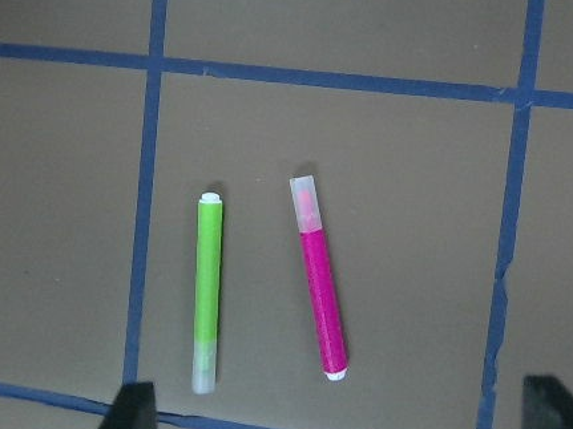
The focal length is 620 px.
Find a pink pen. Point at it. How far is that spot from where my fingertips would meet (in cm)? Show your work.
Where the fingertips would meet: pixel (335, 395), depth ≈ 16.0 cm
Pink pen: pixel (315, 251), depth ≈ 39.9 cm
Ahead = object depth − fingertip depth = 39.9 − 16.0 = 23.9 cm
Right of the fingertips ≈ 0.5 cm
Down from the fingertips ≈ -0.7 cm
Total distance = √(ahead² + right² + down²) = √(23.9² + 0.5² + (-0.7)²) = 23.9 cm
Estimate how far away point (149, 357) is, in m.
0.428
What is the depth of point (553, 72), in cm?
38.4
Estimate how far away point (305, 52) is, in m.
0.403
